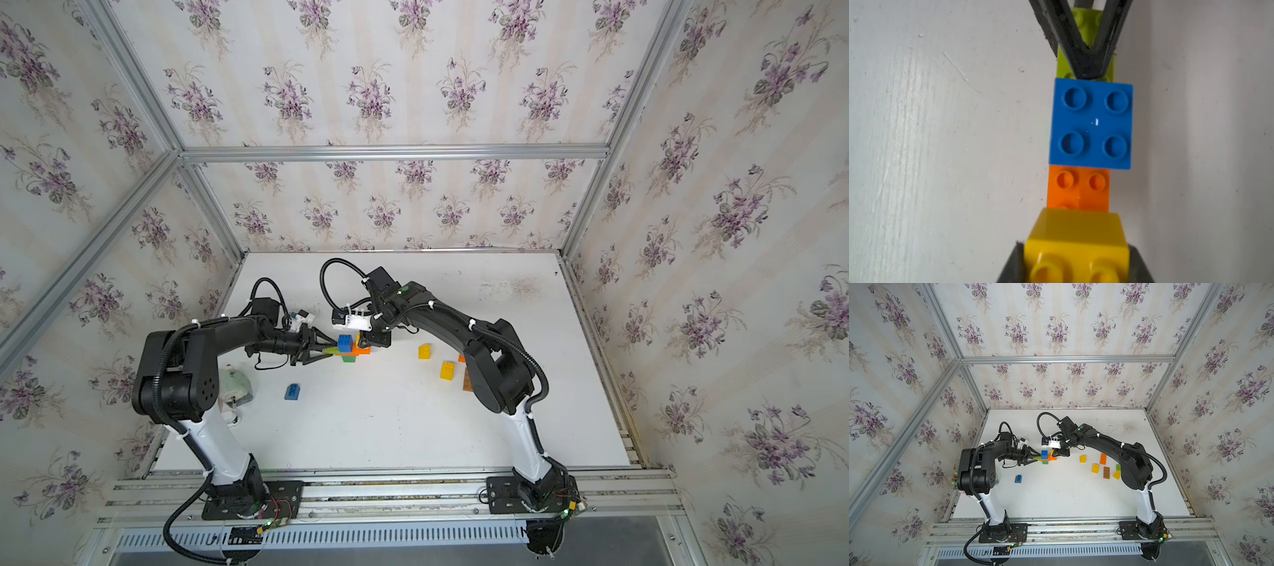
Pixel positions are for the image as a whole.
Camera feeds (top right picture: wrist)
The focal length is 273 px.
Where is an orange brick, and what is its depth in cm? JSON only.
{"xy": [1078, 191], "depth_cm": 11.2}
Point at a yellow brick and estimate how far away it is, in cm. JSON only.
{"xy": [1075, 244], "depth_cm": 8.1}
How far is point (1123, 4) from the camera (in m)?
0.117
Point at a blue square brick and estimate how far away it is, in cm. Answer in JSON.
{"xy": [1090, 124], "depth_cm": 10.5}
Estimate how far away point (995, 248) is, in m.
0.185
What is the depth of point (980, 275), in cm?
18.2
